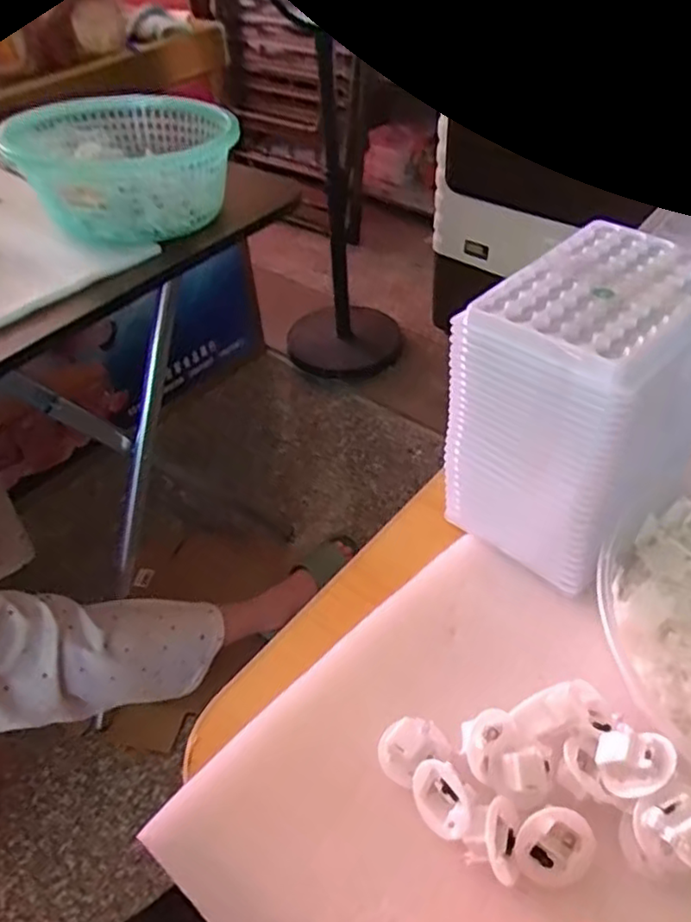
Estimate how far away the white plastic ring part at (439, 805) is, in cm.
28.4
